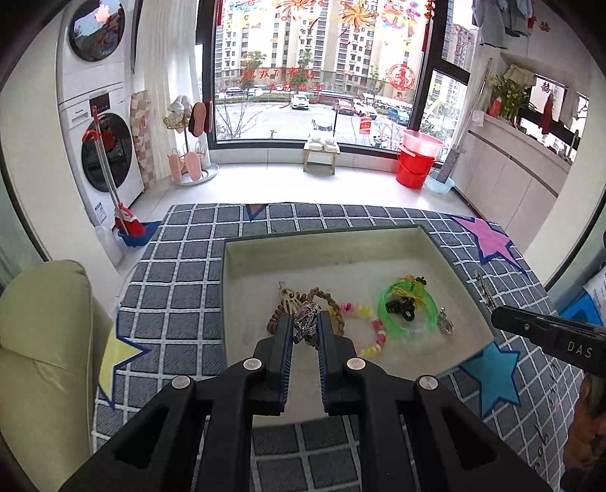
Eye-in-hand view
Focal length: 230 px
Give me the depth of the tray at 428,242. About 31.6 centimeters from the camera.
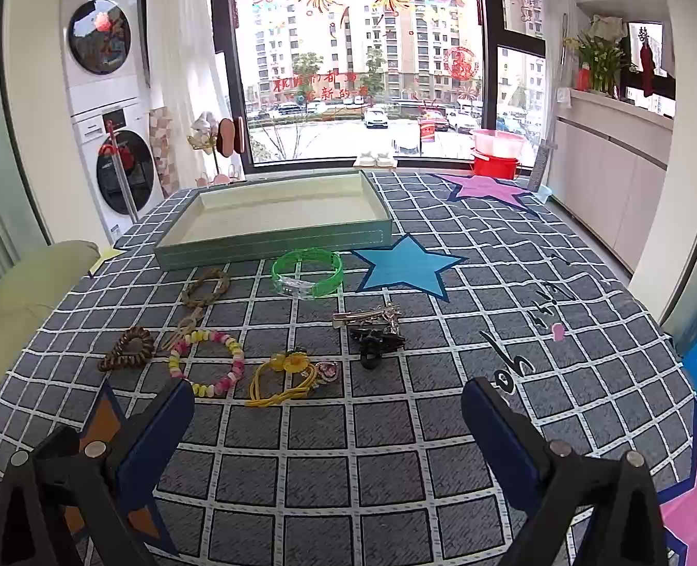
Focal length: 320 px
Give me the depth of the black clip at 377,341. About 23.2 centimeters from the camera.
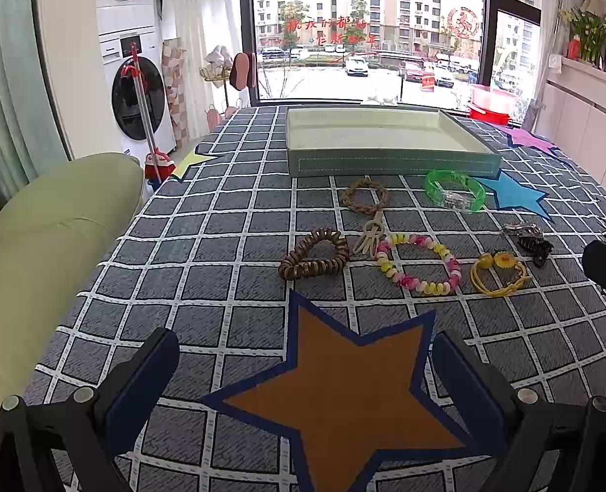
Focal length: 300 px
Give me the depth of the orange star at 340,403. About 15.2 centimeters from the camera.
